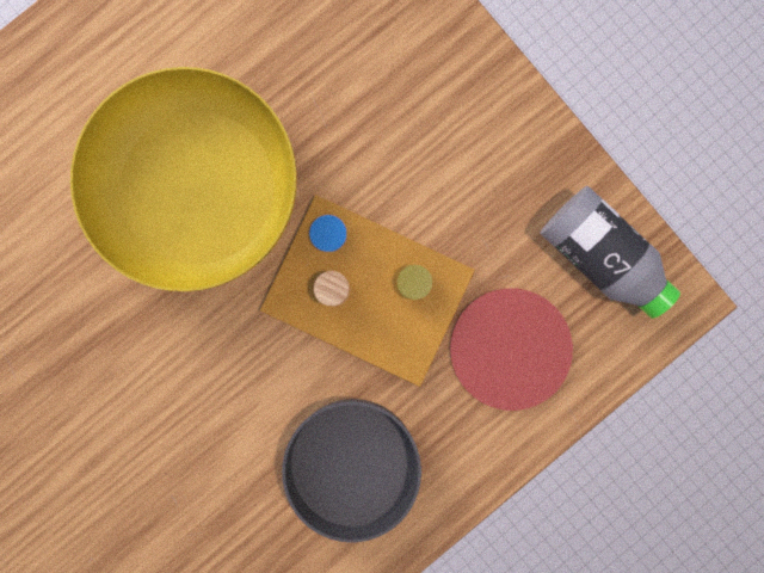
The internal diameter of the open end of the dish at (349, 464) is 4 inches.
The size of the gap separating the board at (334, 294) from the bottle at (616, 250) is 2 inches.
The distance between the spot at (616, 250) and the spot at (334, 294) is 9 inches.
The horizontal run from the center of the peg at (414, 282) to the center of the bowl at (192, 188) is 8 inches.
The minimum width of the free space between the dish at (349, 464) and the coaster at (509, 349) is 2 inches.
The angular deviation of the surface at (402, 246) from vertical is 90°.
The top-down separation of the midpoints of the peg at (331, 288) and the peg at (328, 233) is 2 inches.
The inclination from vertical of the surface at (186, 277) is 42°.
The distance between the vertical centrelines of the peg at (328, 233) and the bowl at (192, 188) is 5 inches.
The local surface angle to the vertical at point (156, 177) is 90°.
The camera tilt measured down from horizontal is 88°.
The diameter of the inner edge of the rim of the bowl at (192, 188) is 7 inches.
